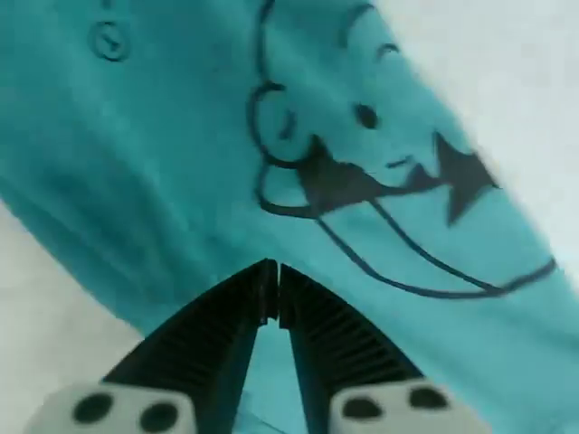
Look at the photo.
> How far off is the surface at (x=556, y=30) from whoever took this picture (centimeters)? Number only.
15.0
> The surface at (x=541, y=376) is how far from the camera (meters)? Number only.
0.181
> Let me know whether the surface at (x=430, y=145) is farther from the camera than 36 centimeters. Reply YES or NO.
NO
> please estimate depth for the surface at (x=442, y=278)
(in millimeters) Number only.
167
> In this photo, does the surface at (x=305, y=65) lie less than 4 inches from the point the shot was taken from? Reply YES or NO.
NO
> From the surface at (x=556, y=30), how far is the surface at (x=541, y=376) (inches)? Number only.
5.7
